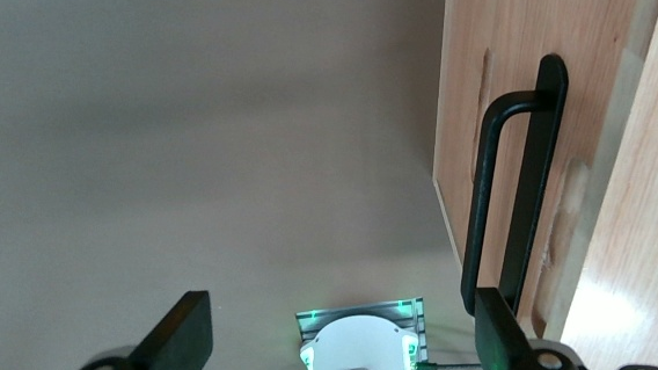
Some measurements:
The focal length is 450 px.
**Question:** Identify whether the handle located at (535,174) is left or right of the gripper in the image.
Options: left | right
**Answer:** right

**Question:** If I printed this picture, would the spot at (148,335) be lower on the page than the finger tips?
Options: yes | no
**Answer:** yes

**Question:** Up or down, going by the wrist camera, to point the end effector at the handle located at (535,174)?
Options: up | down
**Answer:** up

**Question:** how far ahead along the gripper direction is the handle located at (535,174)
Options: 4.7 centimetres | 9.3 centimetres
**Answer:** 9.3 centimetres

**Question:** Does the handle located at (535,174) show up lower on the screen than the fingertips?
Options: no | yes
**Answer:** no

